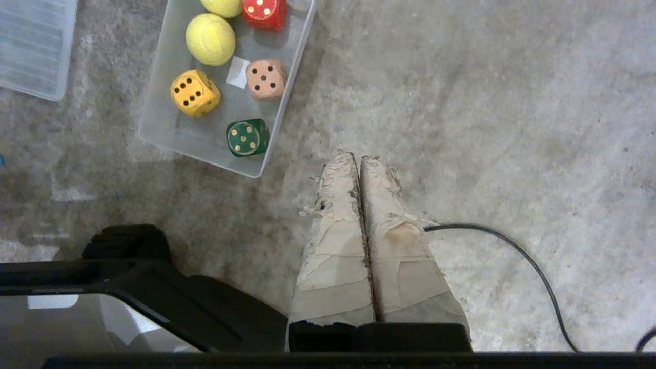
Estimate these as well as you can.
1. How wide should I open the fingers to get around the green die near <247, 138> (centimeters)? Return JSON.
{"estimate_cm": 6.0}
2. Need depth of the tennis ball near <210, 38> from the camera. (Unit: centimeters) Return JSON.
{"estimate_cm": 44.1}
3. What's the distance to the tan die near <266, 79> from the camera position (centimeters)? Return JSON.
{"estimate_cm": 45.7}
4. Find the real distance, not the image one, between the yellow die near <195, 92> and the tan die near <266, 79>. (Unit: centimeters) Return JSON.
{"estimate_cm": 10.1}
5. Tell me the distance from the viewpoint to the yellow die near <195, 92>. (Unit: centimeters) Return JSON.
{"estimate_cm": 45.8}
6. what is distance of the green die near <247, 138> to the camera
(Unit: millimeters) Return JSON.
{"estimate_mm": 465}
